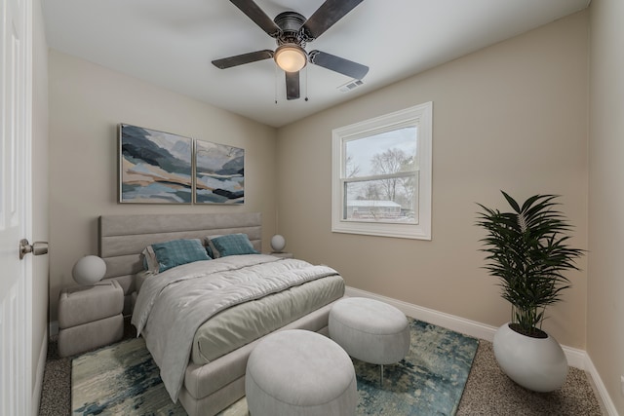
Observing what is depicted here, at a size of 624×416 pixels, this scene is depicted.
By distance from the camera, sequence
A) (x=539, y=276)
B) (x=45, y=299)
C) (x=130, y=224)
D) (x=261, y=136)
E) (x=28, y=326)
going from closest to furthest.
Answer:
(x=28, y=326) < (x=539, y=276) < (x=45, y=299) < (x=130, y=224) < (x=261, y=136)

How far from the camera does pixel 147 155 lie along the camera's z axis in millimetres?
2887

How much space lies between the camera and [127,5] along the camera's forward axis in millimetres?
1856

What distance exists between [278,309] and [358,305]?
2.17ft

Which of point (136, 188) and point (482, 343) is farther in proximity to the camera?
point (136, 188)

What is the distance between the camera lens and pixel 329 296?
2320 millimetres

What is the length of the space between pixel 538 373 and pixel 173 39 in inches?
147

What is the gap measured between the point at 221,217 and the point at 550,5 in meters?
3.87

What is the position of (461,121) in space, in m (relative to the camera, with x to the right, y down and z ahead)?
(1.50, -0.87, 2.49)

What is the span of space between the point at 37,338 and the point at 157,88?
8.90ft

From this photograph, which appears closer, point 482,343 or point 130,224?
point 482,343

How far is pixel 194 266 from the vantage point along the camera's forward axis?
8.06 ft

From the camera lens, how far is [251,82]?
292 cm

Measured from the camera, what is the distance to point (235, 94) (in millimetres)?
3213

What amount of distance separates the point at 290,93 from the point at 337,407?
2387mm

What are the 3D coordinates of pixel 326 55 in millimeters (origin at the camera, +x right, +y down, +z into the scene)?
(110, -1191, 1931)

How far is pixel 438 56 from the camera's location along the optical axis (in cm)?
247

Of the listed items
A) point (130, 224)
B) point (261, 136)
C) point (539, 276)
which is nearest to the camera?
point (539, 276)

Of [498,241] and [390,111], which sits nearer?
[498,241]

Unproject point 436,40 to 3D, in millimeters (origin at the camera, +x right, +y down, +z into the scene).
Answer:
(1117, -1507, 2229)

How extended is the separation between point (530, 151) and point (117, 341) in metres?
4.01

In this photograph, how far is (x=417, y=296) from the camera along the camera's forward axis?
2797 millimetres

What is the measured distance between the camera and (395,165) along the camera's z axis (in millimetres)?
3066
